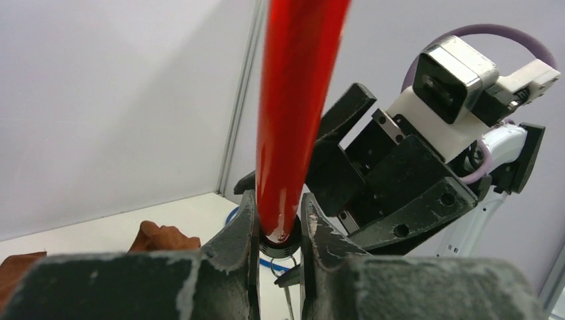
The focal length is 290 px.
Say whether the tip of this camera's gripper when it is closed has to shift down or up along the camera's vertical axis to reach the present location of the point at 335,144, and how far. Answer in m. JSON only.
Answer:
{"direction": "up", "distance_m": 0.032}

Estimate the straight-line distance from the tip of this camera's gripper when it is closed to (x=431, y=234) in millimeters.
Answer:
101

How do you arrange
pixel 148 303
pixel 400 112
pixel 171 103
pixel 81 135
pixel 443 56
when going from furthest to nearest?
pixel 171 103
pixel 81 135
pixel 400 112
pixel 443 56
pixel 148 303

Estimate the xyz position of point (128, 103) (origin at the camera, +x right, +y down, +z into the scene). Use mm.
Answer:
(-403, -146, 727)

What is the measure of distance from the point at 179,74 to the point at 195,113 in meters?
0.141

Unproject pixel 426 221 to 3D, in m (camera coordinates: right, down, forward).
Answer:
(0.085, 0.037, 0.174)

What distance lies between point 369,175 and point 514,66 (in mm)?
735

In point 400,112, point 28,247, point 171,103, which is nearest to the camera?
point 400,112

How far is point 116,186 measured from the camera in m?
0.766

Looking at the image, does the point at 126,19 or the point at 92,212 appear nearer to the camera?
the point at 126,19

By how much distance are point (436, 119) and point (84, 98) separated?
28.10 inches

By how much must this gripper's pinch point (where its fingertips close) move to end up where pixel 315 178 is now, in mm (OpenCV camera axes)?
(26, -4, 97)

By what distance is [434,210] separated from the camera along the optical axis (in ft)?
0.569

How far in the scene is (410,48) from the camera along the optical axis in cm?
80.2

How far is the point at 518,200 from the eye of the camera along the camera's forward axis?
28.07 inches

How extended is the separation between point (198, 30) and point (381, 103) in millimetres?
578

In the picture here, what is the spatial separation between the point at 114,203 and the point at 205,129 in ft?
1.191

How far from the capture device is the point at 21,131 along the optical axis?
0.558 meters

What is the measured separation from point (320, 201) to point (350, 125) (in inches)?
2.72

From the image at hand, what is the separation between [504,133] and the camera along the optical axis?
41.1cm

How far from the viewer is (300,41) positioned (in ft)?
0.173

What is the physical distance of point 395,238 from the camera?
178mm

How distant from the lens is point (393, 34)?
0.819 m

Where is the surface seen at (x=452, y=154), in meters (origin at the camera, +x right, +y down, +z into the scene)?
(0.115, -0.005, 0.199)

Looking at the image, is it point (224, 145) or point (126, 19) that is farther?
point (224, 145)

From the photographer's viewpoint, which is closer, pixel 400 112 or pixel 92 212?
pixel 400 112

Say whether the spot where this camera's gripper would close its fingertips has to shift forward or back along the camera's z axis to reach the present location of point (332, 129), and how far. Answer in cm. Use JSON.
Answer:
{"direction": "forward", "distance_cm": 6.6}
